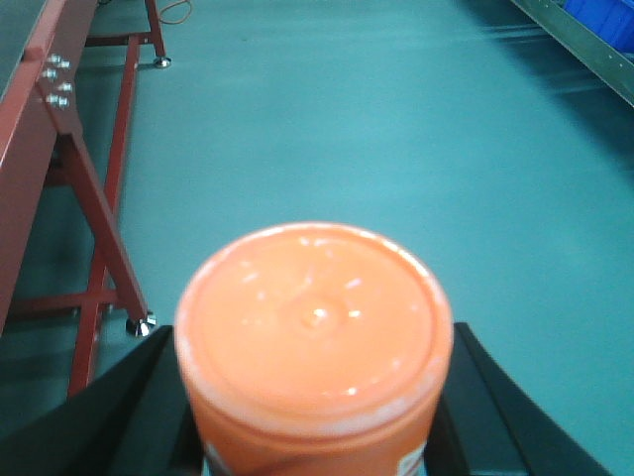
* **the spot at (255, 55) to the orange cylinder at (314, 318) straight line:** 7.7 feet
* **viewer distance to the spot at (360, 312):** 0.3 feet
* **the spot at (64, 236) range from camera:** 4.8 feet
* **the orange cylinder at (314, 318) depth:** 0.3 feet
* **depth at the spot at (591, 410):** 3.8 feet
